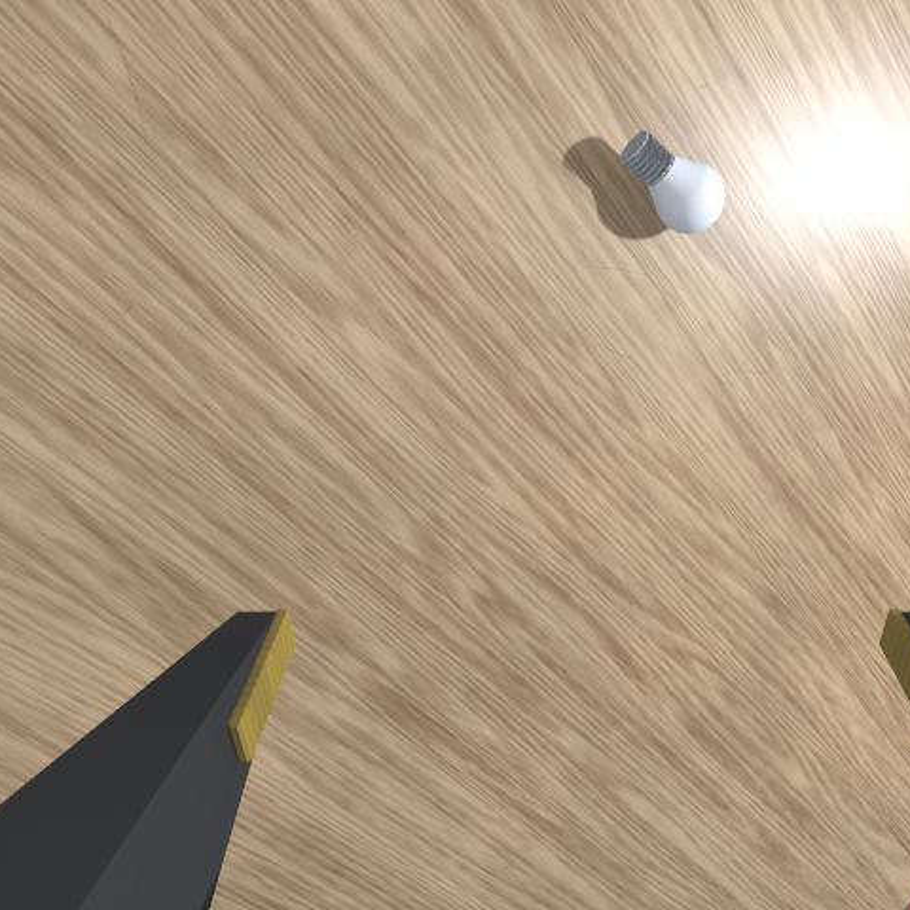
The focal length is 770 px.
Pixel 793,584 or the bulb: which one is nearer the fingertips?
Answer: bulb
how far is pixel 501,294 in front of gripper along the direction its pointing
Use centimetres. Roughly is fine. Digits only.
Answer: 13
need to line up on pixel 501,294, how much each way
Use centimetres. Roughly is fine.
Answer: left: 2, then up: 1
